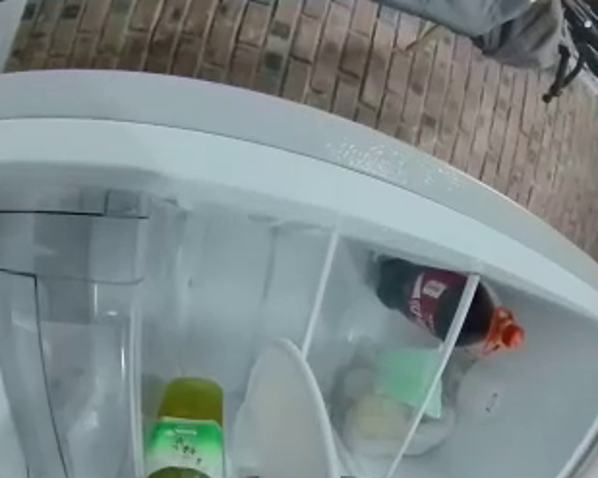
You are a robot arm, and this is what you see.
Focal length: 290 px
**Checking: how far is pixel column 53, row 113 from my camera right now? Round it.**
9 centimeters.

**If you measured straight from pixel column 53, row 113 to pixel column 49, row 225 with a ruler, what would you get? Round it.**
14 centimeters.

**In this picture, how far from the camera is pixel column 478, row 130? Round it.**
78 centimeters.

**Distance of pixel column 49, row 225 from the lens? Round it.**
19 centimeters.

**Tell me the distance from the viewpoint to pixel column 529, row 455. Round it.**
31 centimeters.

